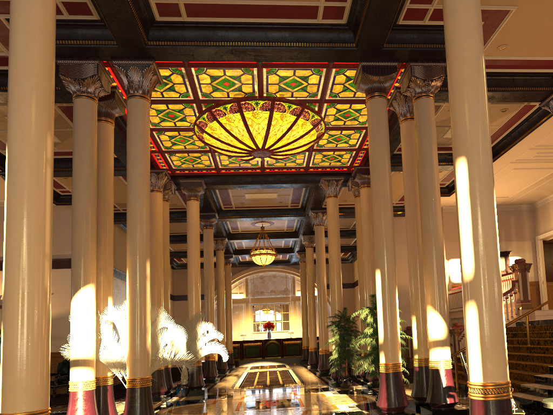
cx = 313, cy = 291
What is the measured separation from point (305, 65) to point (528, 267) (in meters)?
8.60

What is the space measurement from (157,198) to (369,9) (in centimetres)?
753

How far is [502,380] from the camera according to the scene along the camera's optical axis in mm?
4068

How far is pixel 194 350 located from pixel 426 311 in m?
6.87

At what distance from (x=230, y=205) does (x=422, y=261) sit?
9.94 metres

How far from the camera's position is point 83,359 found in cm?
703

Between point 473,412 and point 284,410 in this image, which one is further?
point 284,410

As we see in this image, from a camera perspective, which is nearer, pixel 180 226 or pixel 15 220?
pixel 15 220

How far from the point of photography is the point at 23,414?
12.1 feet

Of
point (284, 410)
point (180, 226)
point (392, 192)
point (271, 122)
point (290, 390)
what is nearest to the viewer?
point (284, 410)

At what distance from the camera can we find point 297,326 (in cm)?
2917

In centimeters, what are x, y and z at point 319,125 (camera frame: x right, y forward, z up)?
(8, 1035, 366)

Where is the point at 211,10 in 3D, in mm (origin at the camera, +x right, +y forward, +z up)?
(-1544, 6841, 4087)

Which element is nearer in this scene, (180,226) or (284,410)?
(284,410)

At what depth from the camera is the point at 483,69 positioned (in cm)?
437

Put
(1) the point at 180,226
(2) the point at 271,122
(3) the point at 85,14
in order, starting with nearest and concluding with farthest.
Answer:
(3) the point at 85,14 → (2) the point at 271,122 → (1) the point at 180,226

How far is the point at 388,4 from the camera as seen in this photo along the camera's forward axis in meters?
6.47

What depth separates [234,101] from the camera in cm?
925

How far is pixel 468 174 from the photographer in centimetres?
427

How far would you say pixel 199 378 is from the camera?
12585mm

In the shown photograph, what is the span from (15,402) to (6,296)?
0.85m

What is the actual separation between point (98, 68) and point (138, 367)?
4713mm

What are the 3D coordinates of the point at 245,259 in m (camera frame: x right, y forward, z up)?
(-4.05, 27.99, 1.91)
